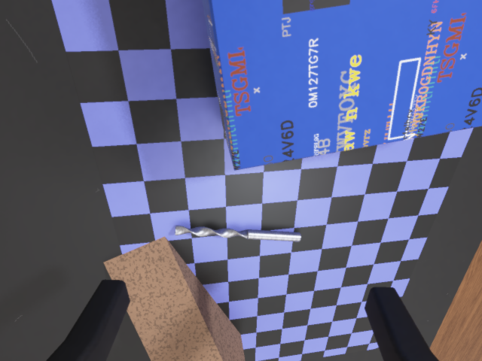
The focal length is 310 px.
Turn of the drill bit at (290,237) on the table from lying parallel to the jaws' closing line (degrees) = 11°
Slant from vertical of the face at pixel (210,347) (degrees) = 61°
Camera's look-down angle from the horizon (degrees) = 57°
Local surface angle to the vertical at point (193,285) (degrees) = 0°
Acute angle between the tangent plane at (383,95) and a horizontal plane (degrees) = 0°
